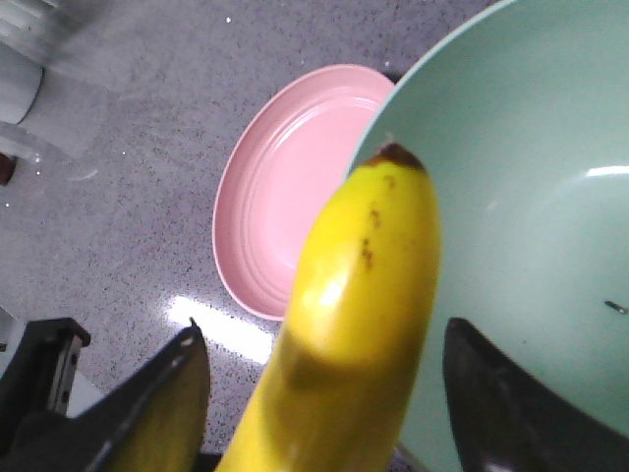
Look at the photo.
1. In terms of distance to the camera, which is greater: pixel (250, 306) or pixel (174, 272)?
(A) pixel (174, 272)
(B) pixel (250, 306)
(A)
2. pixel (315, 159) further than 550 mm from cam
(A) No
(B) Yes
(A)
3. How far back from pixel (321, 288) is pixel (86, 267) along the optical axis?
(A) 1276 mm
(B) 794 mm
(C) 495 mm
(C)
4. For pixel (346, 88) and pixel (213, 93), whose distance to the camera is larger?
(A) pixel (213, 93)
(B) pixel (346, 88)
(A)
